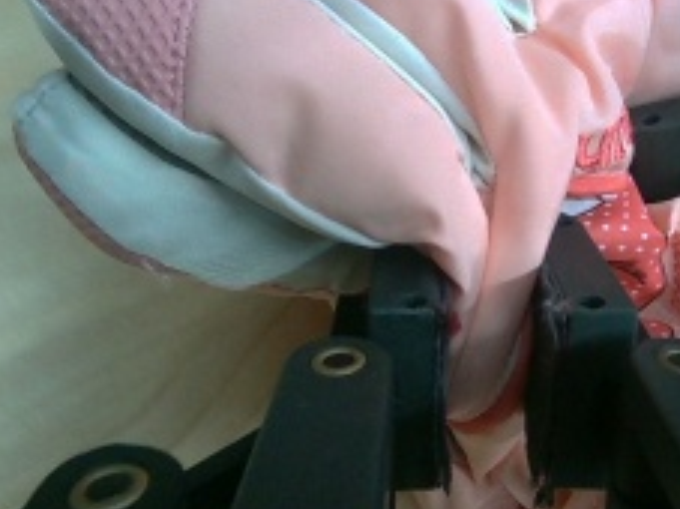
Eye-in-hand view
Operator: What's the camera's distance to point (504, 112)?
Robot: 7.8 centimetres from the camera.
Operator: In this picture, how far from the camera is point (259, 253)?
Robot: I'd estimate 9.1 centimetres.
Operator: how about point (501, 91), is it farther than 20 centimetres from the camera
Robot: no
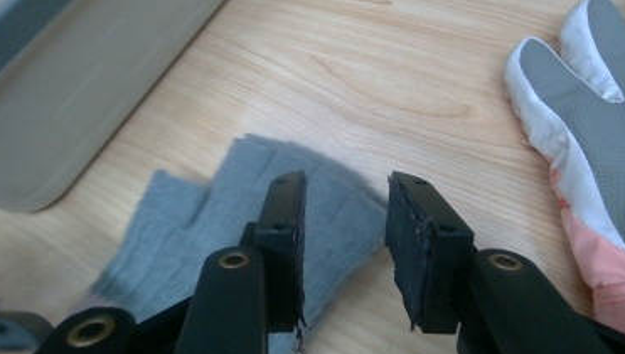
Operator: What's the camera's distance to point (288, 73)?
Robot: 22.5 centimetres from the camera.
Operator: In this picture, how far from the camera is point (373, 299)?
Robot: I'd estimate 16.1 centimetres.
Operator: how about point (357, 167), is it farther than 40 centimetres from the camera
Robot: no
